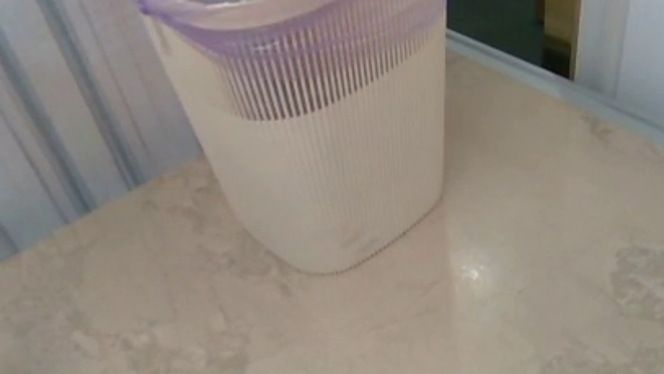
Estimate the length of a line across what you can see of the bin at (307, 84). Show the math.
Actual span: about 24.0 cm
Edge pixels: (195, 128), (443, 16)
Span in pixels = sqrt((443 - 195)^2 + (128 - 16)^2) = 272 px
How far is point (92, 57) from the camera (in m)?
0.777
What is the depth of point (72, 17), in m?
0.743
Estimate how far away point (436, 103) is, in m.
0.587
